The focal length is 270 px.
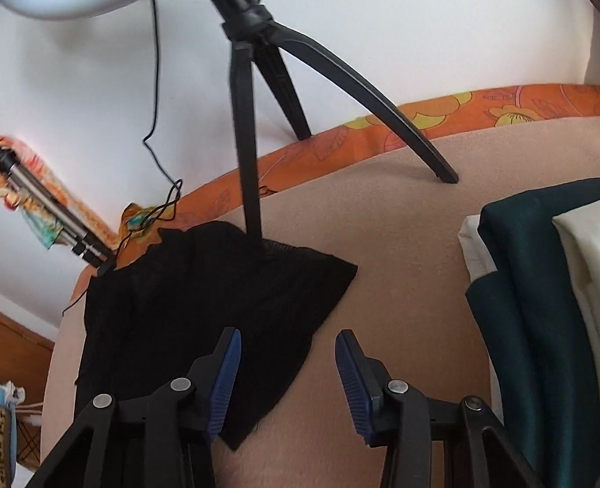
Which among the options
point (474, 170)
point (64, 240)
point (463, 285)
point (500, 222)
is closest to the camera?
point (500, 222)

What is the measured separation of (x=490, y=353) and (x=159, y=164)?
392 mm

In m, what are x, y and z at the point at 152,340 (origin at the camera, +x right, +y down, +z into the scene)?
(-0.137, 0.089, 0.212)

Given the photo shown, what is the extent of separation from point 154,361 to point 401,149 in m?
0.288

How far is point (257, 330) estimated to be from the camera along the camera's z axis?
16.5 cm

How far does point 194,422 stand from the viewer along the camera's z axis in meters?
0.058

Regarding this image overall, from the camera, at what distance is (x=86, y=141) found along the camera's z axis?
26.9 centimetres

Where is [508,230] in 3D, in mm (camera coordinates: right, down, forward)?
(84, -7, 84)

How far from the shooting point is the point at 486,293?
0.278 ft

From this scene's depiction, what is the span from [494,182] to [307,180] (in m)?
0.165

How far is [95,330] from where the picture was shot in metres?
0.275

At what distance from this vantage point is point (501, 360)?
0.223 feet

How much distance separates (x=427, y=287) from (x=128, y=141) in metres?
0.368

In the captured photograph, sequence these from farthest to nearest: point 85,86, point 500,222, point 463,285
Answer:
point 85,86 → point 463,285 → point 500,222

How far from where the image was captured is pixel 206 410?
6.3cm

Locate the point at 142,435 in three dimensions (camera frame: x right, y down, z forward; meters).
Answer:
(-0.046, 0.056, 0.054)

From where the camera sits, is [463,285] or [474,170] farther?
[474,170]

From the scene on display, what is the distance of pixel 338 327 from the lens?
153 millimetres

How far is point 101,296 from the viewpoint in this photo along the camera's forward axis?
1.061 ft

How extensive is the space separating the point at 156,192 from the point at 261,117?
205 millimetres

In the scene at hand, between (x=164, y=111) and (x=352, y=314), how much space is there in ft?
0.969

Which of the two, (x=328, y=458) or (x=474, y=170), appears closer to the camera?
(x=328, y=458)

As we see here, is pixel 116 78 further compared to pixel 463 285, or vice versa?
pixel 116 78
